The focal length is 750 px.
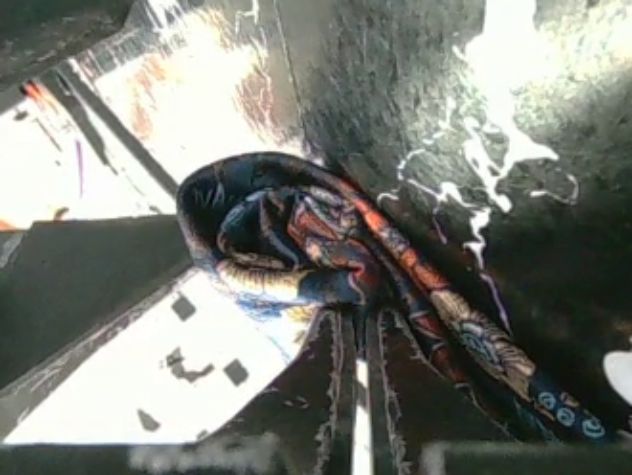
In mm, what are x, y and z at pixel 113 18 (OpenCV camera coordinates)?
(-35, -38, 133)

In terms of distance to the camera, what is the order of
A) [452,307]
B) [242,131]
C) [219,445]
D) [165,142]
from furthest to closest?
[165,142] → [242,131] → [452,307] → [219,445]

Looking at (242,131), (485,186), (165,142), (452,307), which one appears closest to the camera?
(485,186)

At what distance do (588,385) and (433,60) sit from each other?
5.5cm

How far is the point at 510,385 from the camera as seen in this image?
11.4 cm

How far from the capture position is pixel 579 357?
0.10 m

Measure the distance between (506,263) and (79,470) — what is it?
0.259 ft

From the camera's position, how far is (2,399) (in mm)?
173

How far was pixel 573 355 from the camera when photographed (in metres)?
0.11

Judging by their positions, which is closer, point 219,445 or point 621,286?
point 219,445

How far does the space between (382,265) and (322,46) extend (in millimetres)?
43

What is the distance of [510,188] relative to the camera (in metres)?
0.09

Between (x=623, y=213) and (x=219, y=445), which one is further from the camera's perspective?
(x=623, y=213)

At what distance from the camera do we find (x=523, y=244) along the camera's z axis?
0.316ft

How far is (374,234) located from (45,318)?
0.09 metres

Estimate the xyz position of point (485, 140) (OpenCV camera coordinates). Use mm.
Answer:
(20, -11, 86)

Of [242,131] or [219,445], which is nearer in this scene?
[219,445]

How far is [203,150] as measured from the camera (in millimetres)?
233

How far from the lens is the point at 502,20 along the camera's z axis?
0.07 m

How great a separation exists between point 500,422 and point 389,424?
0.127 feet

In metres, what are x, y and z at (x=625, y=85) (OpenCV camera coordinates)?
(0.026, -0.013, 0.061)

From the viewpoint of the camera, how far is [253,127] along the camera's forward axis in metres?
0.17

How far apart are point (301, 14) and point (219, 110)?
0.261 ft
